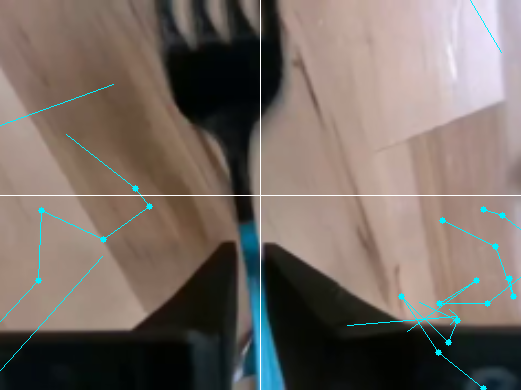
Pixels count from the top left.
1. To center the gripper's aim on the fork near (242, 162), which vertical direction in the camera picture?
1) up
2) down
1
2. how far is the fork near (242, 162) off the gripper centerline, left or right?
left: 4 mm
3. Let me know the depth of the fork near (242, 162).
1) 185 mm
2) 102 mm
2
